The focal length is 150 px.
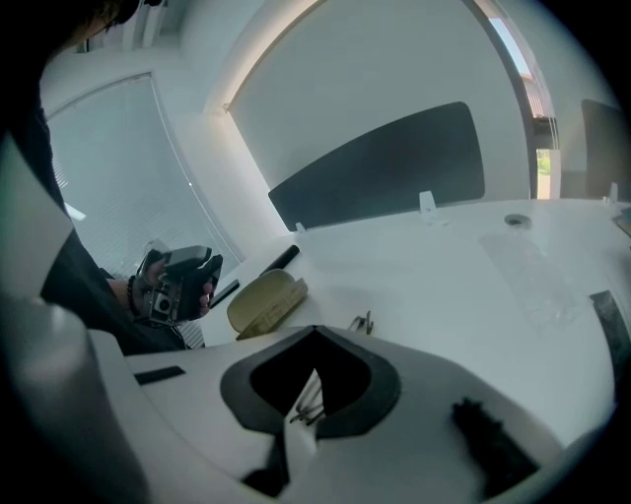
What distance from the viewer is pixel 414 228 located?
324mm

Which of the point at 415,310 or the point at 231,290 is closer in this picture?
the point at 415,310

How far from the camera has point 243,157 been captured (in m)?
0.84

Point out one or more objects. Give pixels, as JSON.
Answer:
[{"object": "case", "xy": [264, 301]}, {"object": "glasses", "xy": [363, 323]}]

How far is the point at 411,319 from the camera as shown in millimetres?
166

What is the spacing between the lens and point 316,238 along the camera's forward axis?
566 mm

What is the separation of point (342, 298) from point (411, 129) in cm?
41.7

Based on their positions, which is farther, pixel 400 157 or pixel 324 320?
pixel 400 157

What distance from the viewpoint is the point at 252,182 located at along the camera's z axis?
2.940ft

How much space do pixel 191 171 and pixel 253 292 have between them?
0.88 metres

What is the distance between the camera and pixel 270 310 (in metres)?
0.22

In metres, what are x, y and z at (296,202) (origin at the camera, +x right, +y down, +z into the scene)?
(-0.094, -0.213, 0.635)

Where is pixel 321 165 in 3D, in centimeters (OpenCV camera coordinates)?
(1.5, -28.6, 46.1)

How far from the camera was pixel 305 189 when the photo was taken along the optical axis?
563 mm

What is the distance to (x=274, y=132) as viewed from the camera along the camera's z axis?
0.66m

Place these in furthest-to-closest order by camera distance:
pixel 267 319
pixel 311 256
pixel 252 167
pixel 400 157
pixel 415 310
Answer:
pixel 252 167
pixel 311 256
pixel 400 157
pixel 267 319
pixel 415 310

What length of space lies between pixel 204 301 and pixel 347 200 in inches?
19.16

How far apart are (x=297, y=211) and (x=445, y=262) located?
23.29 inches
